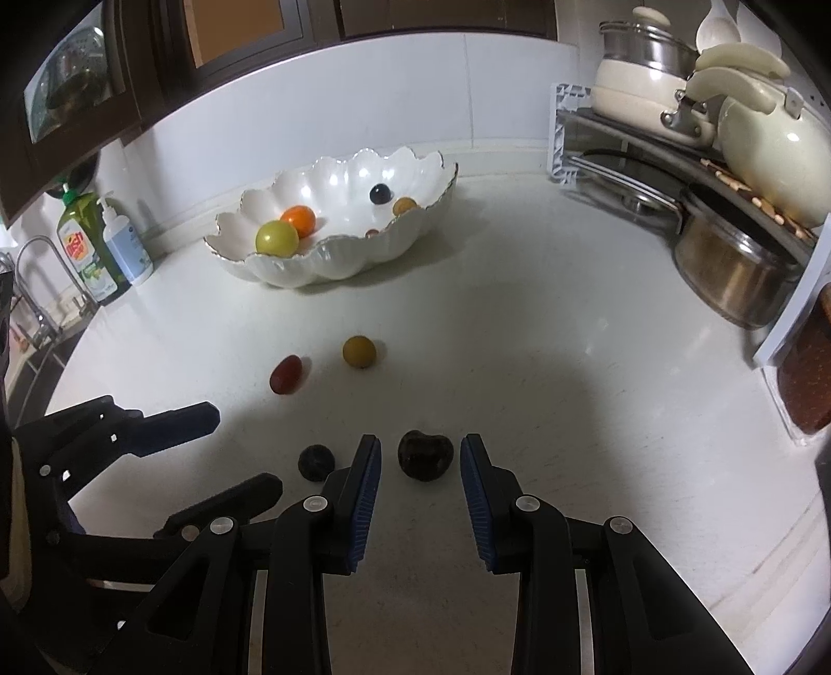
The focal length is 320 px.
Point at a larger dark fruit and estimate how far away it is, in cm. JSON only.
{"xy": [425, 458], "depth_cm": 15.6}
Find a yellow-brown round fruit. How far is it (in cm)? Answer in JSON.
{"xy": [359, 350], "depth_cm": 21.4}
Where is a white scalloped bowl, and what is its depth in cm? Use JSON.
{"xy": [333, 188], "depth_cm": 39.7}
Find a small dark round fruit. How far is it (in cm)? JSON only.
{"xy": [316, 462], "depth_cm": 16.8}
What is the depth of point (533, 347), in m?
0.221
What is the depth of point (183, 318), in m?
0.301
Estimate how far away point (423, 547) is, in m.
0.145
